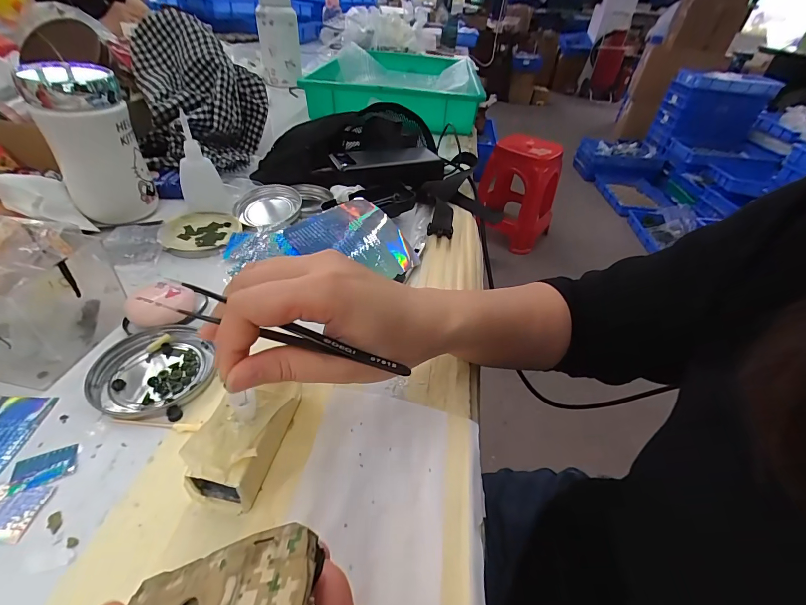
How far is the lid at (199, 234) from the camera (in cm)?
39.9
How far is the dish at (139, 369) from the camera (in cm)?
26.4
